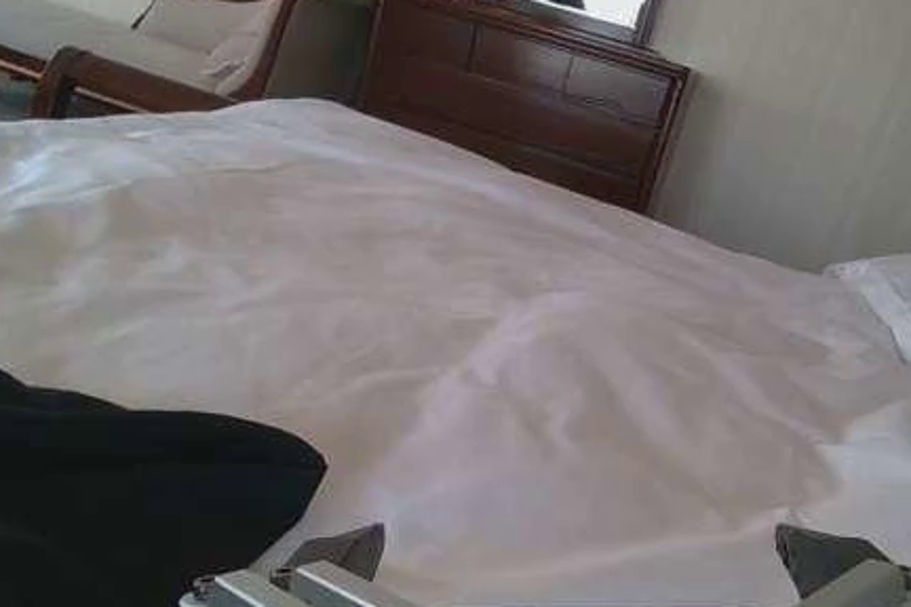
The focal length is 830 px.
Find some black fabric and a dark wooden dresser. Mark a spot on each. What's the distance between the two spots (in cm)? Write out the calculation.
Black fabric: at (49, 519), depth ~ 36.1 cm
Dark wooden dresser: at (574, 108), depth ~ 286.3 cm
Gap in the image plane ~ 97.7 cm
Depth gap = 286.3 - 36.1 = 250.2 cm
Distance = sqrt(gap in the image plane**2 + depth gap**2) = sqrt(97.7**2 + 250.2**2) = 268.6 cm
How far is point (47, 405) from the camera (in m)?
0.404
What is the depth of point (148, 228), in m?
0.698
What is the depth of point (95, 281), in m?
0.582
